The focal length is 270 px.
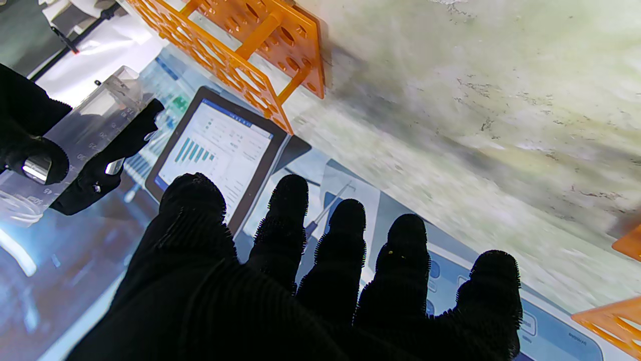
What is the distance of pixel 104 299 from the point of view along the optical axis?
682 millimetres

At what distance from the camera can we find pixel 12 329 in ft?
2.320

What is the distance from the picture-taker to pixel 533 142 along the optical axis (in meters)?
0.138

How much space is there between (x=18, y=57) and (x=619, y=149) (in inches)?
73.17

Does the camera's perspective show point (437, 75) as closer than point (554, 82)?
No

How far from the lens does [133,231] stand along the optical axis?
29.42 inches

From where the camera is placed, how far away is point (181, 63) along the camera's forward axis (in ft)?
2.882

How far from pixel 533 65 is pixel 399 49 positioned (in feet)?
0.214

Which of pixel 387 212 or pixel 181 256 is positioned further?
pixel 387 212

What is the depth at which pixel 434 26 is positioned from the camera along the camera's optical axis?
12.4 centimetres

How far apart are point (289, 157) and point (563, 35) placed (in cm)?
64.9

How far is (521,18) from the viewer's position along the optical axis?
0.096m

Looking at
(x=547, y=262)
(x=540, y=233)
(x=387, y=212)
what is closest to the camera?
(x=540, y=233)

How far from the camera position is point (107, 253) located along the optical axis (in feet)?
2.418

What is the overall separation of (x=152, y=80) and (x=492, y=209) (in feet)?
3.320

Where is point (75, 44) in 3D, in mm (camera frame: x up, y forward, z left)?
(540, 1078, 972)

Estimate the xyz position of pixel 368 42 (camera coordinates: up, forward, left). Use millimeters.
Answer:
(82, 164, -30)

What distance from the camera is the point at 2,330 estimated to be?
71.2cm

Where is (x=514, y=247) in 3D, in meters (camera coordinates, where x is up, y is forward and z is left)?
(-0.064, 0.256, -0.186)

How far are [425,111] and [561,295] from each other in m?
0.258

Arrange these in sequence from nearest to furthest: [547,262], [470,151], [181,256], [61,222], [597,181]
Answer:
1. [181,256]
2. [597,181]
3. [470,151]
4. [547,262]
5. [61,222]

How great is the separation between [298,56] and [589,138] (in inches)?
7.50

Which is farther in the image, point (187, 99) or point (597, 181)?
point (187, 99)
